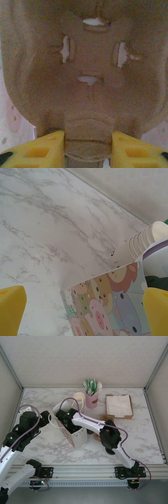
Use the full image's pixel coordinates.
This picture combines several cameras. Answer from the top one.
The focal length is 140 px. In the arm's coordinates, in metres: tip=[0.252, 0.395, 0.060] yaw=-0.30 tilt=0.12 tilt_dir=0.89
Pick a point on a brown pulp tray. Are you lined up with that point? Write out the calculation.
Brown pulp tray: at (90, 80)
Going straight down, the gripper lands at: (87, 137)
Offset right in the picture ≈ 0.005 m
Offset up in the picture ≈ 0.029 m
Picture right, in the arm's axes = (cos(yaw), sin(yaw)) = (cos(-0.30), sin(-0.30)) = (0.955, -0.296)
Picture up, in the arm's axes = (-sin(yaw), cos(yaw)) = (0.296, 0.955)
Move = offset right · picture right + offset up · picture up = 0.005 · (0.955, -0.296) + 0.029 · (0.296, 0.955) = (0.013, 0.026) m
Goal = tip + move = (0.252, 0.395) + (0.013, 0.026) = (0.265, 0.421) m
Length of the move = √(0.013² + 0.026²) = 0.029 m
Lined up (within 0.02 m)? 0.029 ≥ 0.02, so no
